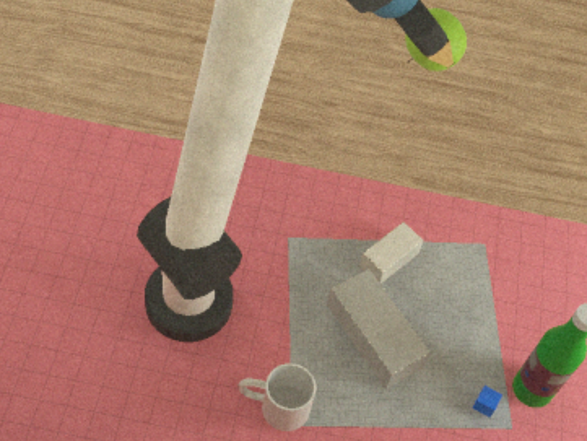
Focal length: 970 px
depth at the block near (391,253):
144 cm
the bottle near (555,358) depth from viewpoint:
125 cm
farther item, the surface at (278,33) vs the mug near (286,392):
The mug near (286,392)
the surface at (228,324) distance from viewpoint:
140 cm
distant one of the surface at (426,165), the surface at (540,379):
The surface at (426,165)
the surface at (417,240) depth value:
145 cm
